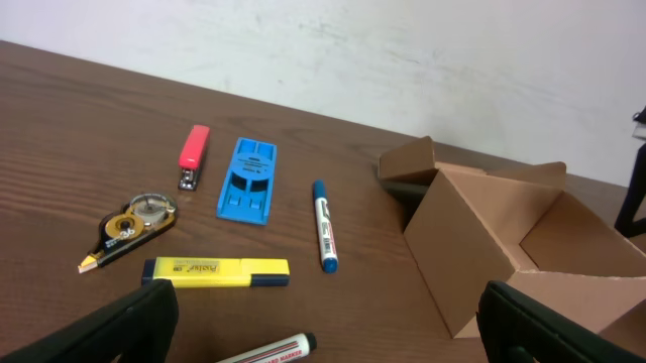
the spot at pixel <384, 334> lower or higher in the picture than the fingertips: lower
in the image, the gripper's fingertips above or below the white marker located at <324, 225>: below
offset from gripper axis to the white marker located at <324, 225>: 1mm to the left, then 124mm down
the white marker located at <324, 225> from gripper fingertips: 257mm
